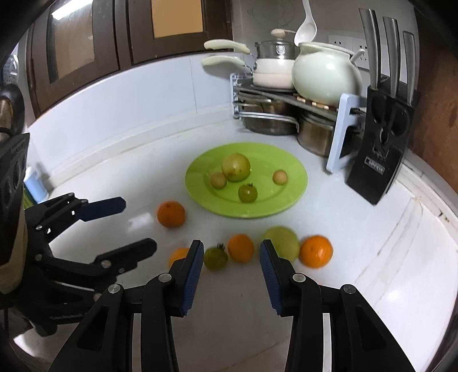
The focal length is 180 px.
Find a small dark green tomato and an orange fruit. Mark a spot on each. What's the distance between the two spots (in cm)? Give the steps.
Small dark green tomato: at (247, 191), depth ≈ 26.3 cm
Orange fruit: at (315, 253), depth ≈ 17.4 cm
Difference in the image plane ≈ 10.0 cm
Depth difference = 26.3 - 17.4 = 8.9 cm
Total distance = √(difference in the image plane² + depth difference²) = √(10.0² + 8.9²) = 13.4 cm
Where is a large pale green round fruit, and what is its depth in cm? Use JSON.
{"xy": [285, 242], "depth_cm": 17.8}
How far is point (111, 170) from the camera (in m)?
0.397
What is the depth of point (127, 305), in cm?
6.0
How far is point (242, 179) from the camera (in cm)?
31.9
